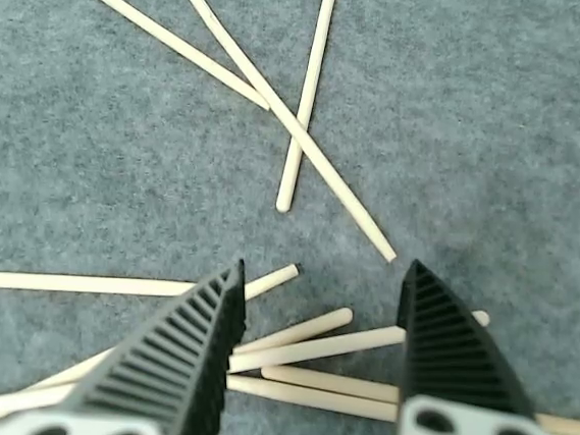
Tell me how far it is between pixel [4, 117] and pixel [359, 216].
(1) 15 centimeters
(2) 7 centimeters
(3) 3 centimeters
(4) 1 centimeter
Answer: (1) 15 centimeters
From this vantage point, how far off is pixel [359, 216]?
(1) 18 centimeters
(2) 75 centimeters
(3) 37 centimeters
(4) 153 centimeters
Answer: (1) 18 centimeters
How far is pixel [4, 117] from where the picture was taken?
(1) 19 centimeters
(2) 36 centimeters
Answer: (1) 19 centimeters
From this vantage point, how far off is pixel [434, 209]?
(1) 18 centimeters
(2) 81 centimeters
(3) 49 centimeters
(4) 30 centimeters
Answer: (1) 18 centimeters
